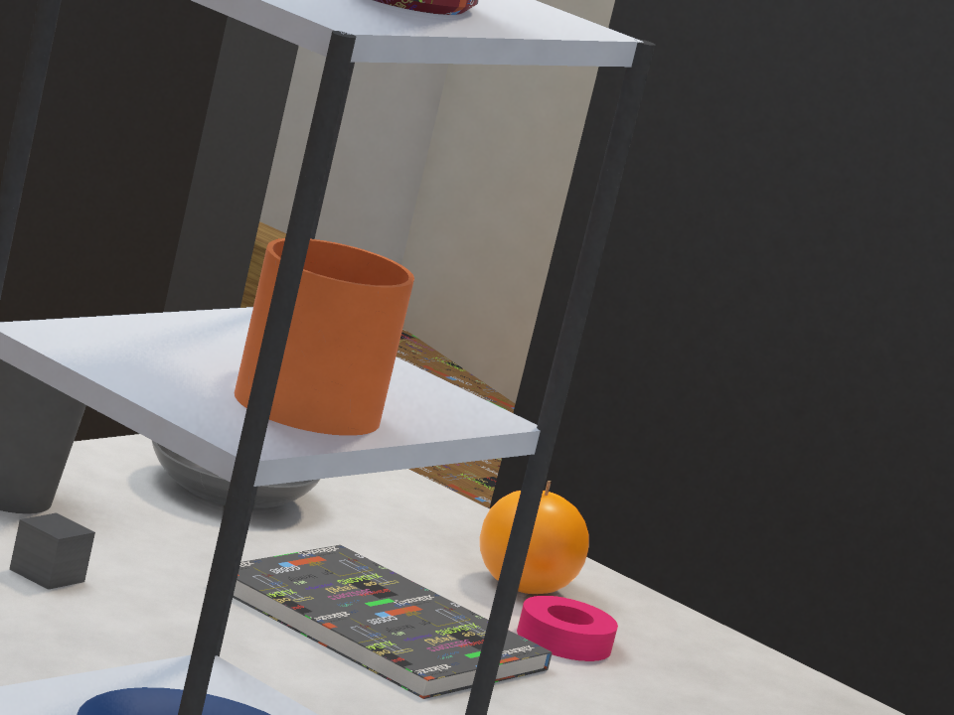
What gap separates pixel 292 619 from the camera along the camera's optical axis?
7.217 feet

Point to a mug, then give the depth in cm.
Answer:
[332,339], 179.0 cm

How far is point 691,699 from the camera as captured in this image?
224.6 centimetres

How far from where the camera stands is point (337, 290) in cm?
178.3

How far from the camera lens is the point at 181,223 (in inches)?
157.81

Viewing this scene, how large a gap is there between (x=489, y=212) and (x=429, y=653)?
13.231 feet

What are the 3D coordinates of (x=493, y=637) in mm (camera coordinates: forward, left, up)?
(1934, -9, -157)

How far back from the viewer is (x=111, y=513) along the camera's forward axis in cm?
232.9

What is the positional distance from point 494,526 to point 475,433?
0.484 meters

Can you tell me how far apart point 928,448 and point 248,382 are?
3.054 ft

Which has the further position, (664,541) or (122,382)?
(664,541)

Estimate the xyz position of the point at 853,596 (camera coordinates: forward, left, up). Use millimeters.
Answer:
(2672, -291, -185)

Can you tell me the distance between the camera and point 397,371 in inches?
76.75

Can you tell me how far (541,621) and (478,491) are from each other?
329.2 centimetres

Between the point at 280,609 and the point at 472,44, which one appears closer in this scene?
the point at 472,44

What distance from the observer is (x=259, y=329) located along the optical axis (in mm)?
1808

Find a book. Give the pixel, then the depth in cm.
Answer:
(380, 620), 221.3 cm

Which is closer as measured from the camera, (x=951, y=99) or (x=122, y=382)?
(x=122, y=382)

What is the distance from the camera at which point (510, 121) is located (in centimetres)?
614.1
